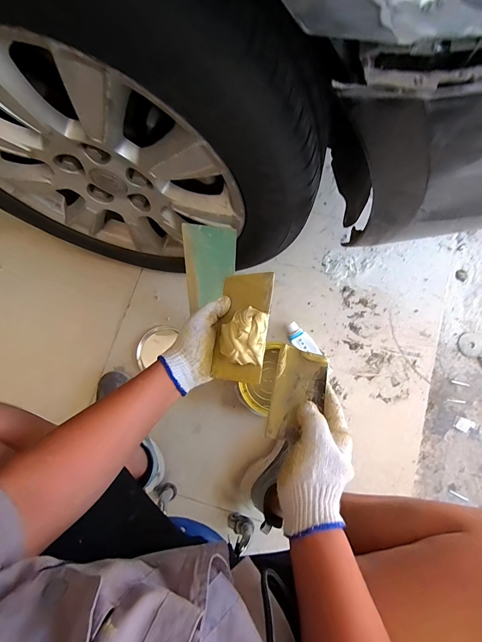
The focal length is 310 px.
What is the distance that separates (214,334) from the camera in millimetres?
461

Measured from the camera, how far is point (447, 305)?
82.0 centimetres

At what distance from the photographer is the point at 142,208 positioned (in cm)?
58.0

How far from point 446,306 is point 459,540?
65.4 cm

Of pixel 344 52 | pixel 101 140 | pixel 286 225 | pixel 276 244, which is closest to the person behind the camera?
pixel 344 52

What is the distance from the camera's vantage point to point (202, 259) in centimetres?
60.1

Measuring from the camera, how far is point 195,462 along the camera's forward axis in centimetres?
73.9

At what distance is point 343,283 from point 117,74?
2.197 ft

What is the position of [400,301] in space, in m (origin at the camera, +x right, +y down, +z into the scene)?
(0.428, -0.050, 0.818)

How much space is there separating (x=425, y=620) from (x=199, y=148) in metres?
0.554

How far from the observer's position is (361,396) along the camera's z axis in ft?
2.495

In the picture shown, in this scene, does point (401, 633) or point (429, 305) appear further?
point (429, 305)

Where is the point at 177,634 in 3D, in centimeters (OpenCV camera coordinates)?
(-4.4, 21.6, 20.6)

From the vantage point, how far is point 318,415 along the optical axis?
0.356 m

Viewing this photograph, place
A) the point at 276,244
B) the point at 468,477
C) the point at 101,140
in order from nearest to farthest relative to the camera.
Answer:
the point at 101,140 < the point at 276,244 < the point at 468,477

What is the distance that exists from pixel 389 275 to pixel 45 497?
0.854 metres

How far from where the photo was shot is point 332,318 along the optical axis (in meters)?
0.806

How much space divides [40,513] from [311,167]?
48.7 centimetres

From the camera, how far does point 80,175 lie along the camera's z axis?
523 millimetres

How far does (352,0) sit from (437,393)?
0.814 metres

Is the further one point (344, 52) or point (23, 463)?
point (23, 463)

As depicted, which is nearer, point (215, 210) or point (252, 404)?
point (215, 210)

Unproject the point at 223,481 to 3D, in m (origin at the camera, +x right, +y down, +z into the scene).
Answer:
(-0.042, 0.384, 0.723)
